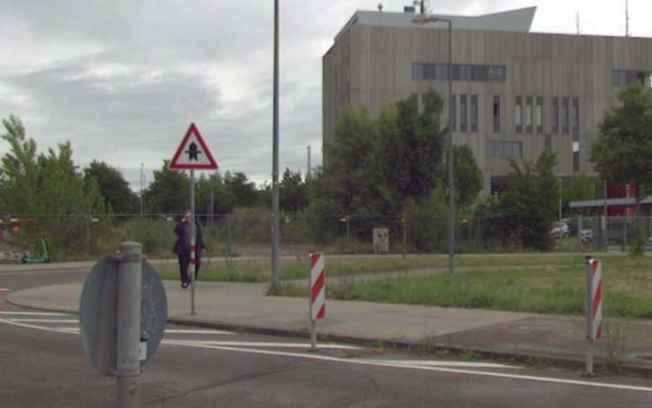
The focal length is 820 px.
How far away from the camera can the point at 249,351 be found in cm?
1128

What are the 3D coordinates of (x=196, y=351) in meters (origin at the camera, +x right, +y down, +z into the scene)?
(-1.75, 1.94, 11.16)

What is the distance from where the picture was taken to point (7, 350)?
464 inches

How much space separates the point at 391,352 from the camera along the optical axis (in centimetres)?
1037

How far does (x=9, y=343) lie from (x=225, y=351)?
3.54 m

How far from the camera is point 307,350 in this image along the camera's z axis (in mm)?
10686

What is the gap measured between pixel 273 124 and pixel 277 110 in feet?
0.98

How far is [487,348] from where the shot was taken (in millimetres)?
10405

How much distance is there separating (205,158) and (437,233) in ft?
107

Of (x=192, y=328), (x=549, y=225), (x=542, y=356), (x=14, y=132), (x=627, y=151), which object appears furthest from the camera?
(x=549, y=225)

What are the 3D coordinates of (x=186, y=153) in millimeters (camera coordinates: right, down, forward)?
(-2202, -773, 12979)

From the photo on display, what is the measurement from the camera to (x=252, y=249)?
71.0 m

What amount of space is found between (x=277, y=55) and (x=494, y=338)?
7924 mm

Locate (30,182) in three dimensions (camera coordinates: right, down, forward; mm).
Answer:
(-13274, -928, 36970)

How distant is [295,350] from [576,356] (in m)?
3.53

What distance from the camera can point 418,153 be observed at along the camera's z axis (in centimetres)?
3130

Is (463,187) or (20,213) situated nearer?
(20,213)

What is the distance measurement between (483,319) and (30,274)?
25973 mm

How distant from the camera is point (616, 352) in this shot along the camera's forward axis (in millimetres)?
9861

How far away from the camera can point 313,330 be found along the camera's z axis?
41.8 feet

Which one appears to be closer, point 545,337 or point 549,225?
point 545,337

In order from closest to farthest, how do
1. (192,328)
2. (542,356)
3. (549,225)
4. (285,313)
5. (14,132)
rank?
(542,356)
(192,328)
(285,313)
(14,132)
(549,225)

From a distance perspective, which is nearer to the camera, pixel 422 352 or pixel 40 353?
pixel 422 352
